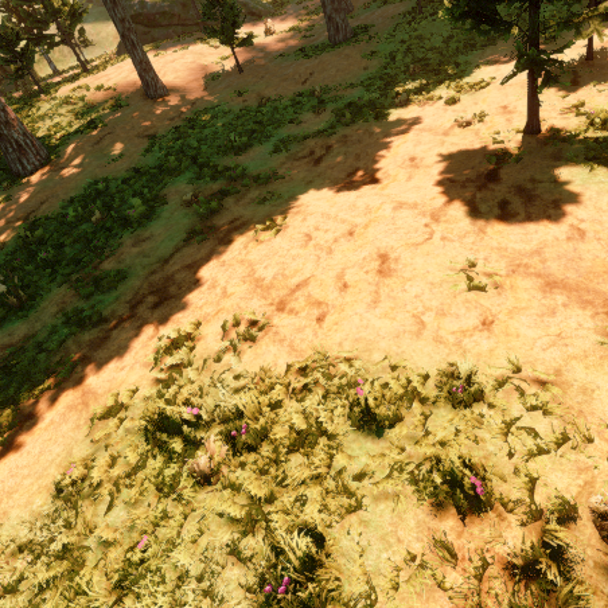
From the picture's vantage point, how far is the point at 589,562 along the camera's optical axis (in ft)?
11.2

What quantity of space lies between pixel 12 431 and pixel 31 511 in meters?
1.79

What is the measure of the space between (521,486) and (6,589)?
16.4 feet

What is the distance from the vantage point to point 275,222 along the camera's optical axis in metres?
8.45

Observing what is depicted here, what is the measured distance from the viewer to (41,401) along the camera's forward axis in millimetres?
6959

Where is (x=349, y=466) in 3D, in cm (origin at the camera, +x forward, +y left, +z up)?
(420, -44, -150)

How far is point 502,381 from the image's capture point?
4.47m

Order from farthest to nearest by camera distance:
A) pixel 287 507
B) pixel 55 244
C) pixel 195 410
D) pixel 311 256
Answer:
pixel 55 244 > pixel 311 256 > pixel 195 410 > pixel 287 507

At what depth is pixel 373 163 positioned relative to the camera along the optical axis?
33.2 feet

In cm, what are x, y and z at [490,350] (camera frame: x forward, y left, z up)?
(485, -212, -50)

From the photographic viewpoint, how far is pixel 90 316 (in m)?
8.36

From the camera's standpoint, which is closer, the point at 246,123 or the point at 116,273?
the point at 116,273

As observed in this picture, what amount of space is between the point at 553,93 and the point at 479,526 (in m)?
10.6

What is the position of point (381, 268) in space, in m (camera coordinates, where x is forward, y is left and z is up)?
(6.38, -1.17, 0.56)

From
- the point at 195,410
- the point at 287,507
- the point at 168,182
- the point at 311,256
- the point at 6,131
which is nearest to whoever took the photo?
the point at 287,507

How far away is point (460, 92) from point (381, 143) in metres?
3.39

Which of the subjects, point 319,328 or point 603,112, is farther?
point 603,112

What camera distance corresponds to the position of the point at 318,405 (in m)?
4.85

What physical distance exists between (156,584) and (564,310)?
16.9ft

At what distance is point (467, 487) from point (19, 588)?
4.48m

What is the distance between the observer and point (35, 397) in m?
7.04

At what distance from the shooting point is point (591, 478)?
12.1 feet
